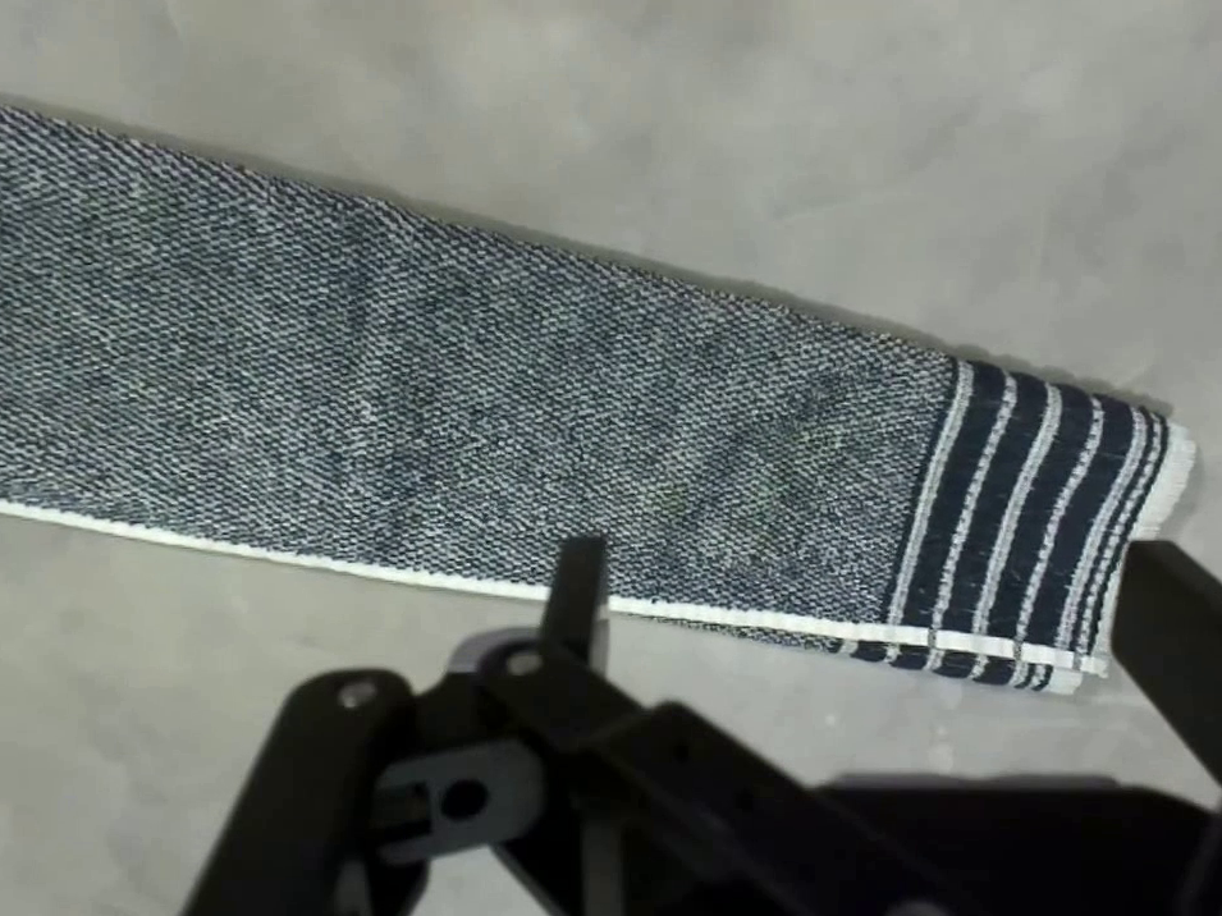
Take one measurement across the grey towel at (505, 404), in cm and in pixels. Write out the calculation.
Real span ≈ 14.3 cm
Edge pixels: (469, 588), (538, 245)
Apparent span = √((538 - 469)² + (588 - 245)²) = 350 px
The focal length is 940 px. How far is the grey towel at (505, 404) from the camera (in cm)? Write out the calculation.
Distance = focal length × real span / apparent span = 940 × 14.3 / 350 = 38.4 cm
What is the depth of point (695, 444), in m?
0.38
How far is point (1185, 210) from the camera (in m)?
0.38
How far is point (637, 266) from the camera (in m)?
0.37
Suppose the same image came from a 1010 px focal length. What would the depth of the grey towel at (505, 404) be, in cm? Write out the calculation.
Distance = focal length × real span / apparent span = 1010 × 14.3 / 350 = 41.3 cm
